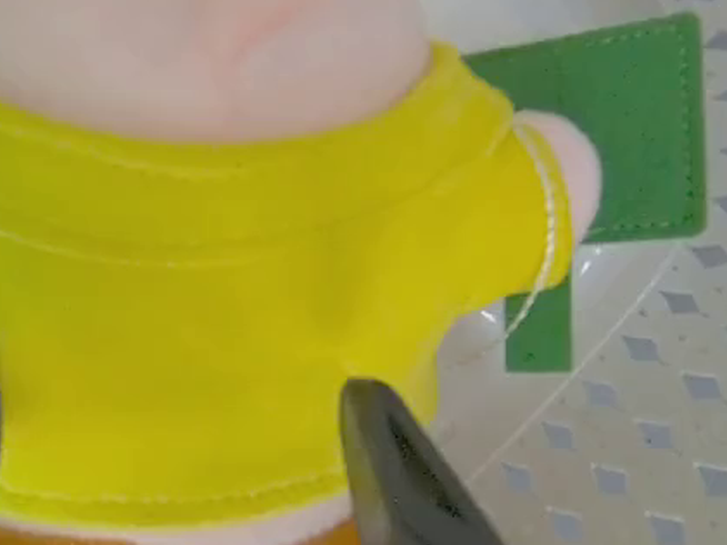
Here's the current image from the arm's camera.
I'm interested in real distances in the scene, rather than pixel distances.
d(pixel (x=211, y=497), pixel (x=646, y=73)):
9 cm
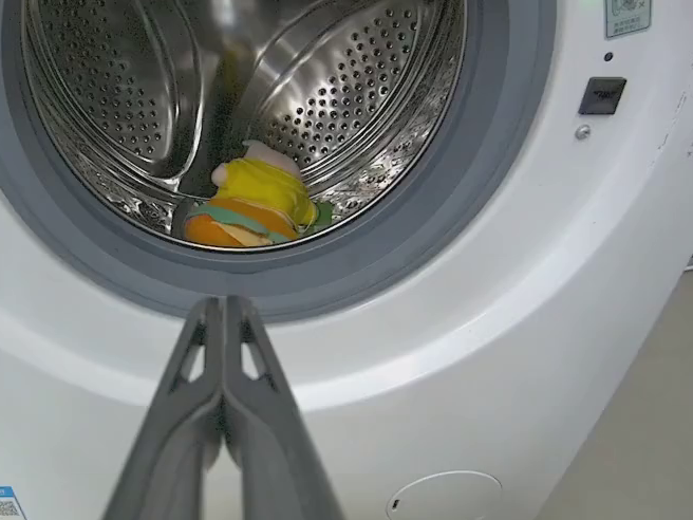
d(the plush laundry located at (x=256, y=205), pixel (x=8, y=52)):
29 cm
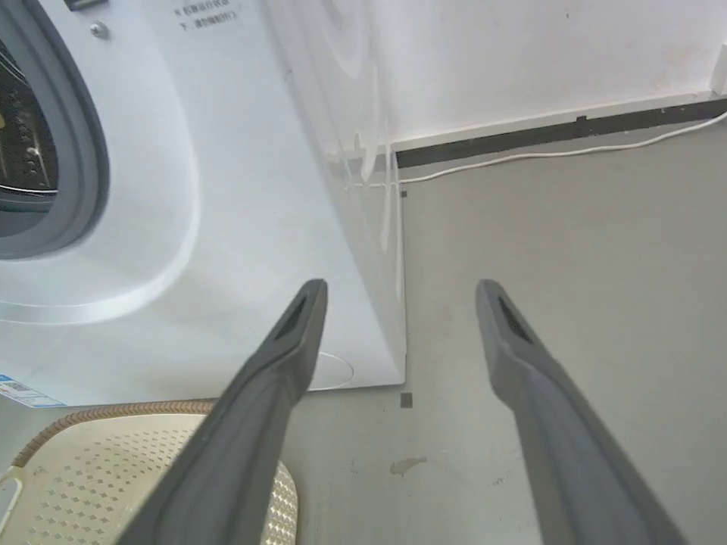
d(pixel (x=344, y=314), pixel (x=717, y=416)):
44 cm
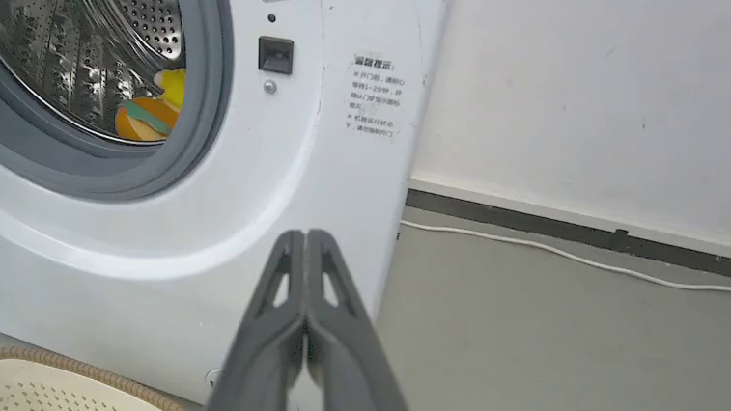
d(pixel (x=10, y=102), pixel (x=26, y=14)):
10 cm
